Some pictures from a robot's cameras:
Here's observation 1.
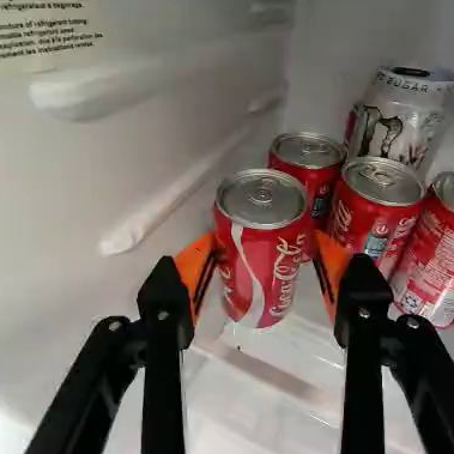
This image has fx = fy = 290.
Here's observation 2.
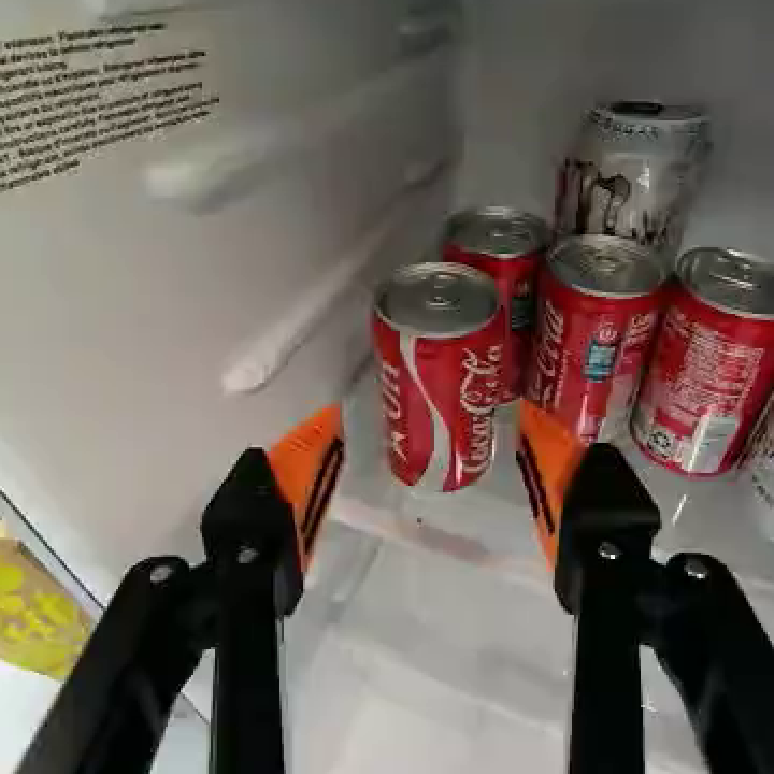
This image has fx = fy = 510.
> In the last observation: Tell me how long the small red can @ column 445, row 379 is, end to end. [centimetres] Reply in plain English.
I'd say 11.1 centimetres.
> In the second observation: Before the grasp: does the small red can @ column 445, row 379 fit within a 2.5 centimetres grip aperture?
no
